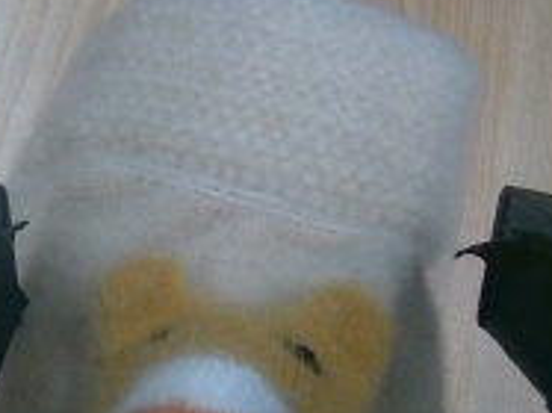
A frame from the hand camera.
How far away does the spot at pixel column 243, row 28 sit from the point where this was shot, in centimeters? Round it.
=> 12 cm.
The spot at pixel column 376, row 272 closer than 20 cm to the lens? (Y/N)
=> Y.
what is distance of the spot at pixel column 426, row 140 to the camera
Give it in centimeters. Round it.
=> Close to 12 cm.
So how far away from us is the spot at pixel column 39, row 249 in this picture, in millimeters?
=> Roughly 97 mm.
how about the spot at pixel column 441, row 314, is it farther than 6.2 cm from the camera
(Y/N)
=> Y.
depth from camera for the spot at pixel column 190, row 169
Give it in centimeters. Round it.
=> Approximately 11 cm.
